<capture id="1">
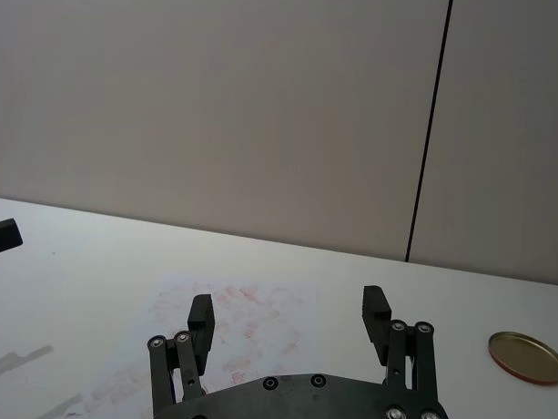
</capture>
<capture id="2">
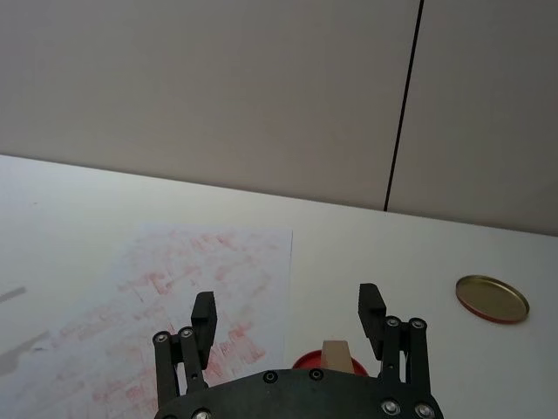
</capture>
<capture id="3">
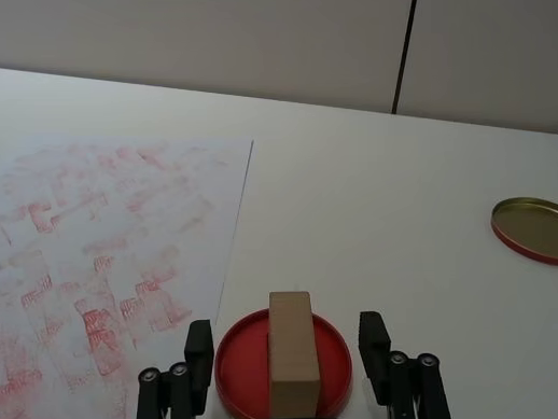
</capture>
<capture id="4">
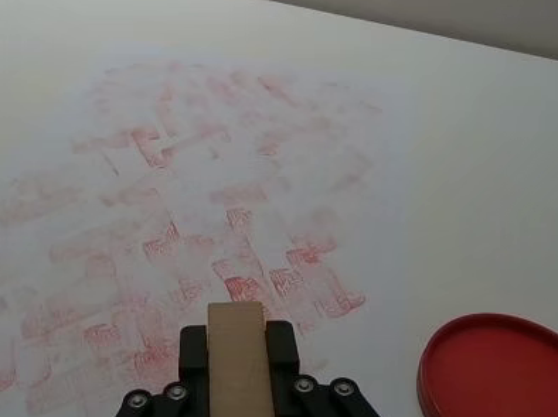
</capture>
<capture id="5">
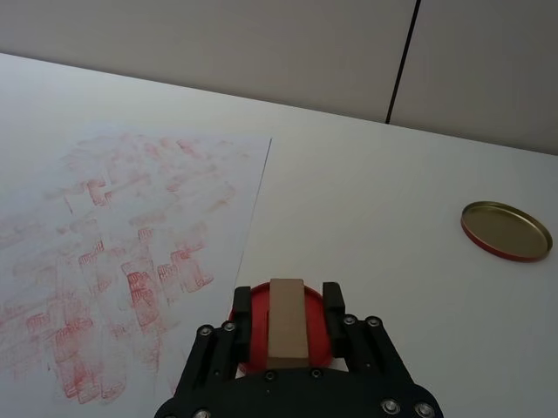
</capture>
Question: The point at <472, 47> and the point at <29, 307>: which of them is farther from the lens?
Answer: the point at <472, 47>

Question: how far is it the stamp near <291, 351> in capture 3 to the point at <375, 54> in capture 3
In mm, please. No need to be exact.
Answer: 361mm

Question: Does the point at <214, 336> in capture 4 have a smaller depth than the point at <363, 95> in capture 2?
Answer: yes

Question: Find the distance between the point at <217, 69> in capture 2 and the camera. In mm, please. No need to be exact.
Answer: 501mm

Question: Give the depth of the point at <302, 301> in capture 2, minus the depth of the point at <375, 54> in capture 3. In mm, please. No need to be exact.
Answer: -90mm

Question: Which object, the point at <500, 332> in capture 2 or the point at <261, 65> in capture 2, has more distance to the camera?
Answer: the point at <261, 65> in capture 2

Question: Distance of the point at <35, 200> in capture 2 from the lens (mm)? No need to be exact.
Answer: 505mm

